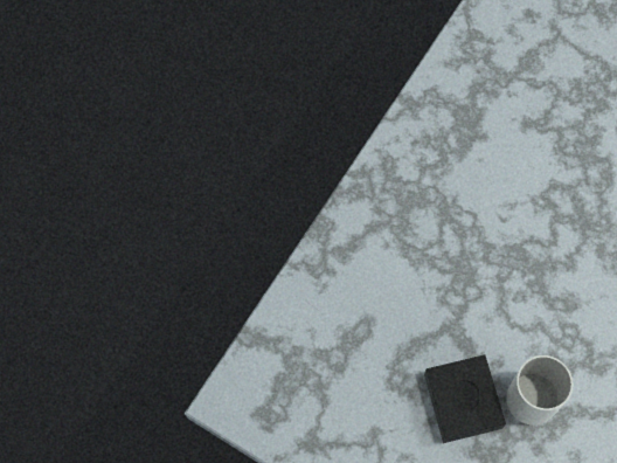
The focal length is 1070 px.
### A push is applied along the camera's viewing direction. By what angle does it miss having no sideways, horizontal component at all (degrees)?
21°

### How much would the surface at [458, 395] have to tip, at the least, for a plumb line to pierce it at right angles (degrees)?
0°

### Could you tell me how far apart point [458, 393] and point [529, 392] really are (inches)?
3 inches

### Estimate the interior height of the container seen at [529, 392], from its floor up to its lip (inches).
3 inches

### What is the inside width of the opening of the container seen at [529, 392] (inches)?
2 inches

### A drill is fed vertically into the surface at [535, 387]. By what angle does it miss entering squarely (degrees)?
0°

